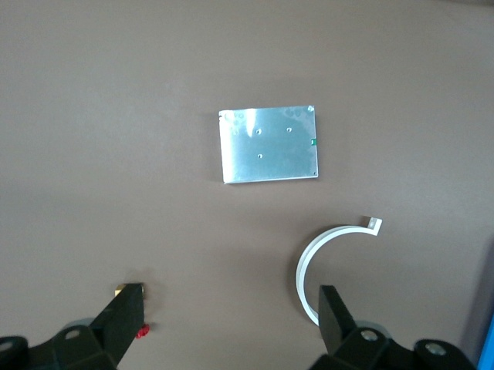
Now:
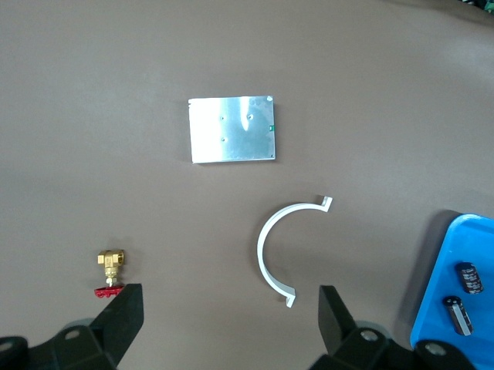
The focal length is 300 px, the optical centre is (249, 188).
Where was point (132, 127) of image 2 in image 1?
[153, 144]
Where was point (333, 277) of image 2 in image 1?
[382, 309]
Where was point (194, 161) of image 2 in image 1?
[226, 181]
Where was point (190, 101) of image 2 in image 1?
[221, 113]
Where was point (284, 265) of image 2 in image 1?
hidden
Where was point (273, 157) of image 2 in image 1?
[316, 175]
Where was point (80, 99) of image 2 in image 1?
[95, 114]
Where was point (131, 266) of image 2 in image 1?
[153, 301]
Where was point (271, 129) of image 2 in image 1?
[313, 143]
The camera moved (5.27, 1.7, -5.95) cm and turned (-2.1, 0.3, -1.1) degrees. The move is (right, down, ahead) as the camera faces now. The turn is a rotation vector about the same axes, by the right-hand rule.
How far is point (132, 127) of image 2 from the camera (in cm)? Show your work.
Same point in image 1: (153, 144)
Lens distortion: small
With the camera's turn undone = (153, 144) rotated by (2.1, -0.3, 1.1) degrees = (152, 131)
Disparity in x = 152 - 132 = 20 px
Pixels from centre = 152 - 249 = -97 px
Depth = (focal length * move right - pixels from centre * move ahead) / disparity = (300 * 5.27 - (-97) * (-5.95)) / 20 = (1581 - 577.15) / 20 = 1003.85 / 20 = 50.2 cm
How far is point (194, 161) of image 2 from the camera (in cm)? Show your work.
Same point in image 1: (226, 181)
Lens distortion: small
With the camera's turn undone = (226, 181) rotated by (2.1, -0.3, 1.1) degrees = (225, 170)
Disparity in x = 225 - 194 = 31 px
Pixels from centre = 225 - 249 = -24 px
Depth = (focal length * move right - pixels from centre * move ahead) / disparity = (300 * 5.27 - (-24) * (-5.95)) / 31 = (1581 - 142.8) / 31 = 1438.2 / 31 = 46.4 cm
